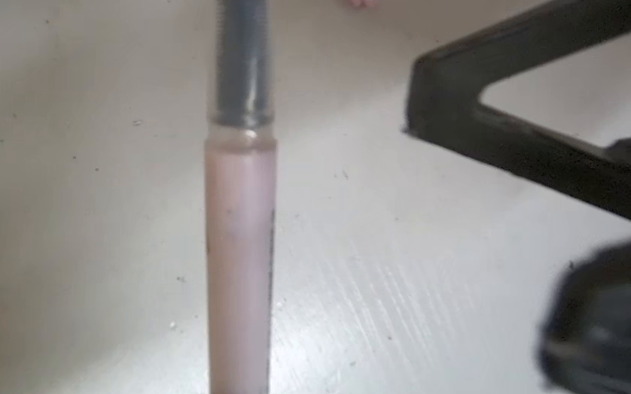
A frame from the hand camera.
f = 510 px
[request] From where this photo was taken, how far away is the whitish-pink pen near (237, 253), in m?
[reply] 0.079 metres.
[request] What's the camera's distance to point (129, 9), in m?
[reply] 0.149 metres.
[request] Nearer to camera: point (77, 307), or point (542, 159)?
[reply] Point (542, 159).
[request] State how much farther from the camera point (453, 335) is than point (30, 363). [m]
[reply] 0.088 metres.
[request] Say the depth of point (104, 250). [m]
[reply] 0.143 metres.
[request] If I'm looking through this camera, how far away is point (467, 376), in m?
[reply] 0.224 metres.
